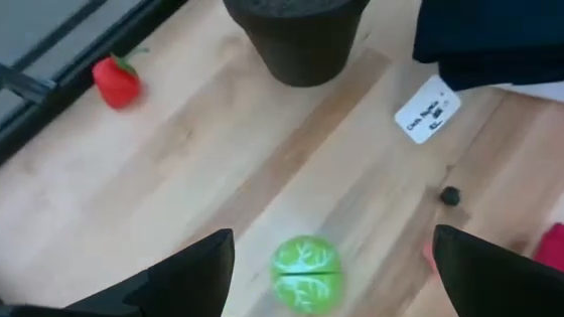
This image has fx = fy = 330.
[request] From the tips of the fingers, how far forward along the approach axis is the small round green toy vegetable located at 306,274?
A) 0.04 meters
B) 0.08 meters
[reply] B
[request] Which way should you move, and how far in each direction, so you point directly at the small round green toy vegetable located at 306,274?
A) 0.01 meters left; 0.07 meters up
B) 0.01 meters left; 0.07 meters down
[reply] B
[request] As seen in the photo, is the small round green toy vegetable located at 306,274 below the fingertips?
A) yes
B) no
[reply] A
